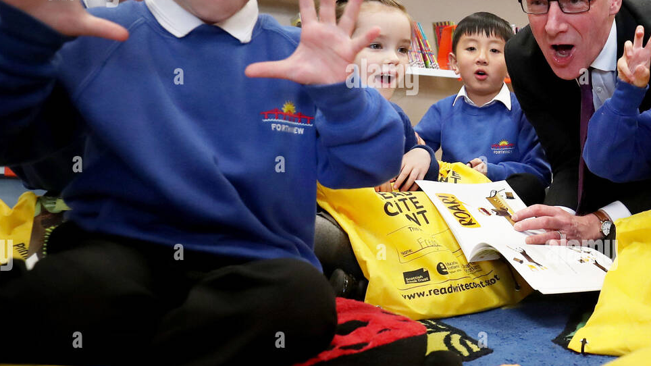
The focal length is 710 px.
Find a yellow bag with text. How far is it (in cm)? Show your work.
Position in the image: (418, 252)
Opposite edges: (318, 186), (504, 305)
Span in the image = sqrt((504 - 318)^2 + (305 - 186)^2) = 221 px
Physical span ≈ 36.7 cm
Distance = focal length * physical span / span in the image = 710 * 36.7 / 221 = 117.9 cm
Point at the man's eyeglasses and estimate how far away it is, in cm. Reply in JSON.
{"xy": [562, 2], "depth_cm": 140.9}
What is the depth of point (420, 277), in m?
1.148
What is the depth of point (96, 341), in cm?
68.3
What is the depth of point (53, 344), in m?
0.683
